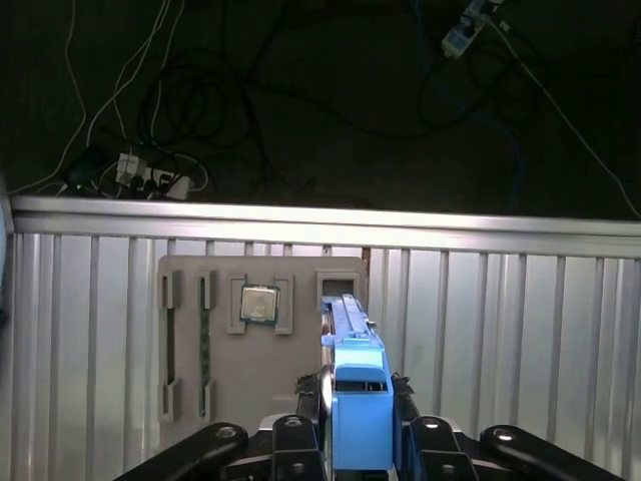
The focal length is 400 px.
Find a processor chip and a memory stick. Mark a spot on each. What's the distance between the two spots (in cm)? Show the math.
Processor chip: at (258, 303), depth ≈ 38.2 cm
Memory stick: at (203, 346), depth ≈ 37.8 cm
Offset across the image ≈ 6.6 cm
Depth offset = 38.2 − 37.8 = 0.4 cm
Total distance = √(offset across the image² + depth offset²) = √(6.6² + 0.4²) = 6.6 cm
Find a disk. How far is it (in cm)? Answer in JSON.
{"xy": [346, 313], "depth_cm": 19.9}
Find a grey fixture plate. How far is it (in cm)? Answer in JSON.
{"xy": [262, 351], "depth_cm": 39.4}
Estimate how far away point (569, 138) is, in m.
1.20
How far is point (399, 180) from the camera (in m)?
1.21
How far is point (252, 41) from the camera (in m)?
1.20
